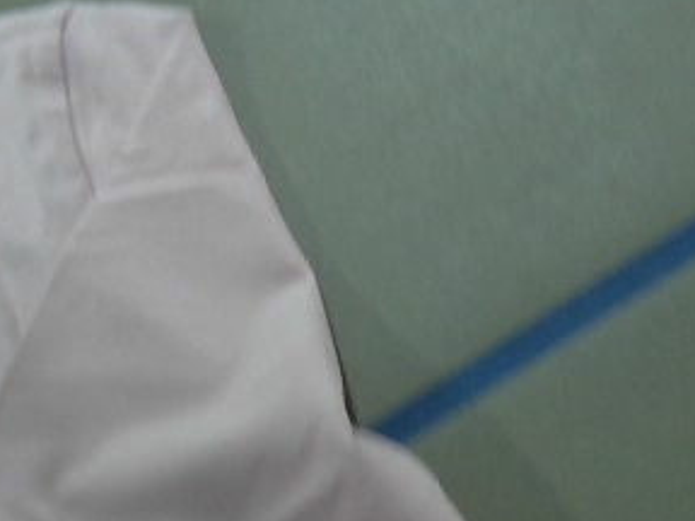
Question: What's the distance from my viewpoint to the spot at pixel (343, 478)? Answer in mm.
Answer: ~296 mm

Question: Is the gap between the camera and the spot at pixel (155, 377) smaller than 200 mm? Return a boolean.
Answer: false

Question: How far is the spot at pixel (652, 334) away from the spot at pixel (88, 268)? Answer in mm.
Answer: ~165 mm

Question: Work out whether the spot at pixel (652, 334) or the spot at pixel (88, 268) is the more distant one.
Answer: the spot at pixel (88, 268)

